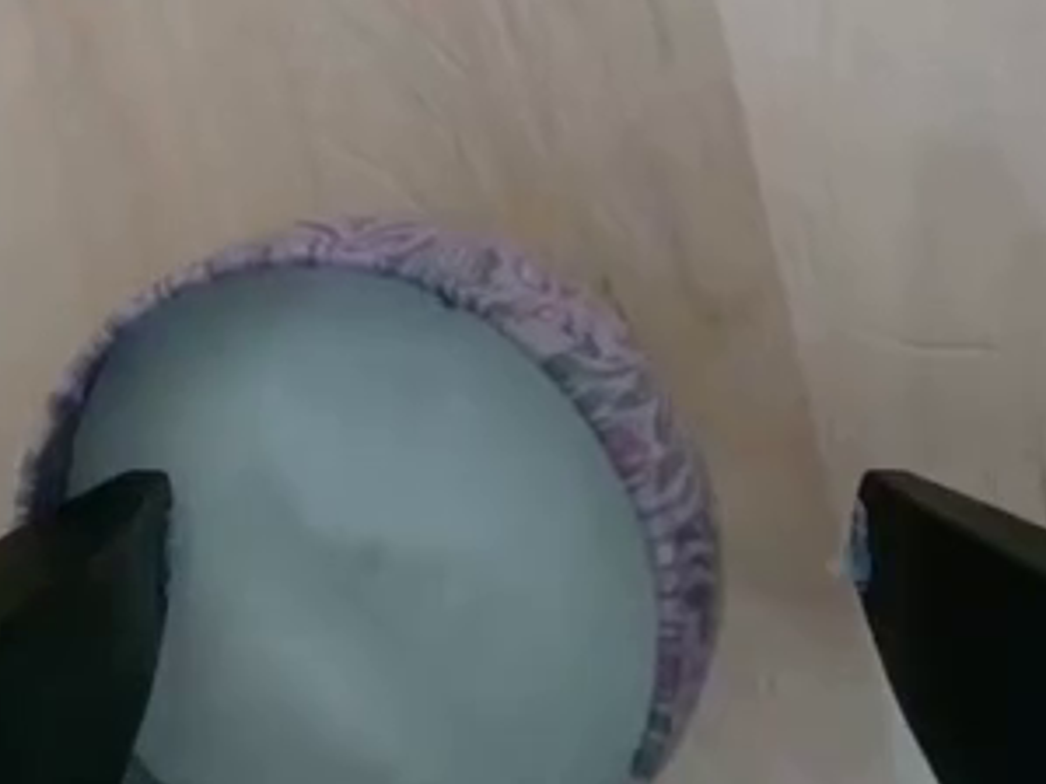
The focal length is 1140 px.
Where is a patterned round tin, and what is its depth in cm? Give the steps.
Position in the image: (376, 575)
Endpoints: (164, 654), (701, 473)
Apparent span = √((701 − 164)² + (654 − 473)²) = 567 px
Real span ≈ 4.9 cm
Distance from the camera = focal length × real span ÷ apparent span = 1140 × 4.9 ÷ 567 = 9.9 cm
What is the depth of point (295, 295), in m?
0.095
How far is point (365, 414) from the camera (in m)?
0.094
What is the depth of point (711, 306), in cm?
11.9
